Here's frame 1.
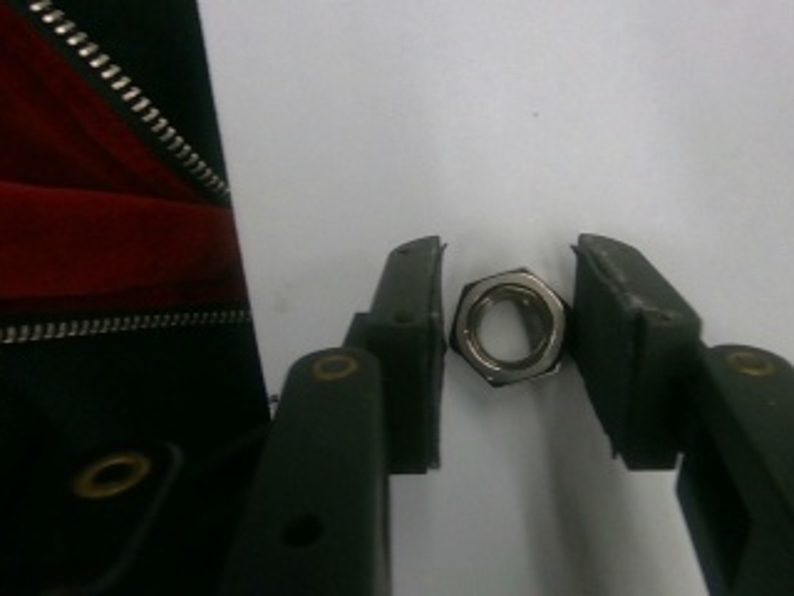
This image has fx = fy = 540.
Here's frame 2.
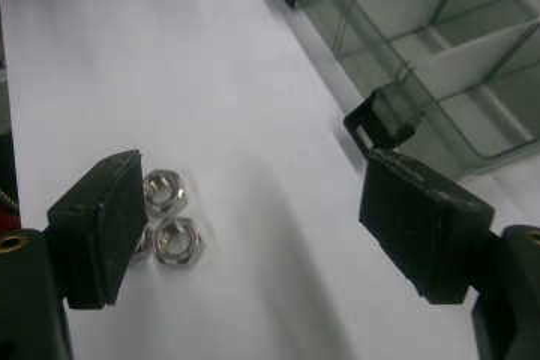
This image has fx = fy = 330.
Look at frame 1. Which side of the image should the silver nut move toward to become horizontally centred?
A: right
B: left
B
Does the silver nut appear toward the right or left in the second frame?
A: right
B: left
B
